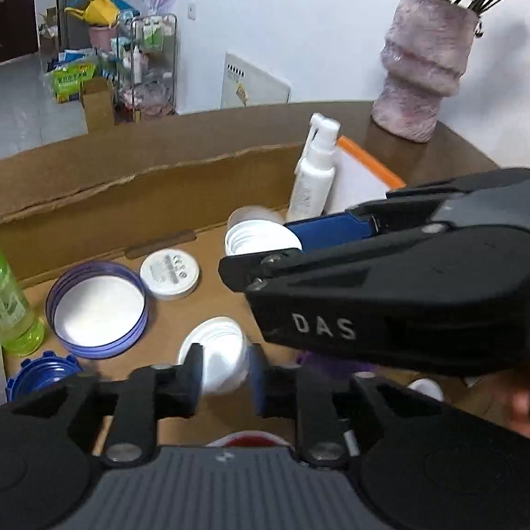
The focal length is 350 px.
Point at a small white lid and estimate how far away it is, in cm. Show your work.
Location: (169, 274)
Edges: (142, 280), (199, 266)
Size in the image = √((199 - 142)² + (280 - 266)²) = 59 px
Real size ≈ 4.0 cm
Distance from the camera = focal length · real size / size in the image = 350 · 4.0 / 59 = 23.7 cm
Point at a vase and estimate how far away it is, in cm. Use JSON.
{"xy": [421, 78], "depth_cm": 37.6}
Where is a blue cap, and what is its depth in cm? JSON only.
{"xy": [43, 374], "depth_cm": 16.7}
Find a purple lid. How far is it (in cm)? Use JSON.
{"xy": [97, 309], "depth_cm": 21.2}
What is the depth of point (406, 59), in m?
0.377
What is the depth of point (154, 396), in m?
0.086
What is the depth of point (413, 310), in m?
0.065
